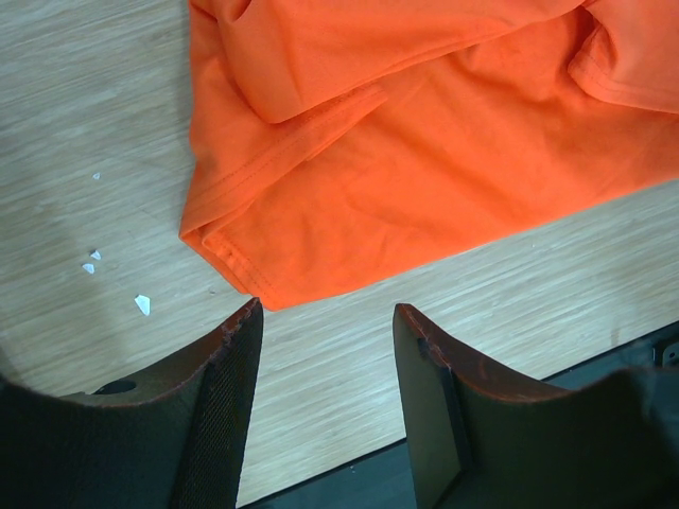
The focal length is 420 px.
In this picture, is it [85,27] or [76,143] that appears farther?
[76,143]

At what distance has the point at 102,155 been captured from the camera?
245 millimetres

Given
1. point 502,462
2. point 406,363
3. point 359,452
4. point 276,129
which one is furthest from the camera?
point 359,452

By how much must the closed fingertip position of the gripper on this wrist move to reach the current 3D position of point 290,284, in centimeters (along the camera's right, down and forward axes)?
(-3.1, 0.1, 13.8)

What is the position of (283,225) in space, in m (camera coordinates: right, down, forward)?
(-0.037, -0.021, 0.274)

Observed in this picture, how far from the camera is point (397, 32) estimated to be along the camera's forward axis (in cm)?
22.8

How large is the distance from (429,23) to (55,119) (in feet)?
0.712

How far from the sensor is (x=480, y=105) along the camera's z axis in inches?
10.69

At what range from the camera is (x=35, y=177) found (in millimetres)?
242

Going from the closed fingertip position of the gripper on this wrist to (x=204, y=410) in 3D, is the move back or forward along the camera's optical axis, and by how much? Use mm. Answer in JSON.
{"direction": "back", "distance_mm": 72}

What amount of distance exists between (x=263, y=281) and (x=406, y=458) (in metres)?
0.244

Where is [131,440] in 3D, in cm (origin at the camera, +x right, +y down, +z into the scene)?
(-2.6, 2.3, 5.1)

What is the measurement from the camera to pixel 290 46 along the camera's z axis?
0.211 m

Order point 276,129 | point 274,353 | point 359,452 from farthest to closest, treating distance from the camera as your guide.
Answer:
point 359,452 > point 274,353 > point 276,129

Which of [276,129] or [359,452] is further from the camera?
[359,452]

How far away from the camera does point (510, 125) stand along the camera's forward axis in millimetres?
279

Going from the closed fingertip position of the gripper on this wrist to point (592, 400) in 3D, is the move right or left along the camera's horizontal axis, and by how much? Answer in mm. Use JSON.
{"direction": "right", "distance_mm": 28}

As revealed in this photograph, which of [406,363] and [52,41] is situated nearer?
[406,363]

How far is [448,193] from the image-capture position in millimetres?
288

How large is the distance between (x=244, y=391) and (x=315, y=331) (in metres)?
0.214

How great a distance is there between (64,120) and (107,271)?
96mm

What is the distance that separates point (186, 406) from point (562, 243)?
34.8cm

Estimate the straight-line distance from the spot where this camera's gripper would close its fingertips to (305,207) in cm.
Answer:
13.6

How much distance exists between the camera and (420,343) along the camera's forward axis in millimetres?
101

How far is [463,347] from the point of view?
9.8 cm

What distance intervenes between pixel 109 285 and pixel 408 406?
23.6 centimetres

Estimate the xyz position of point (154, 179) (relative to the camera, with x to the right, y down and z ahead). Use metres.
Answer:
(-0.115, -0.048, 0.257)
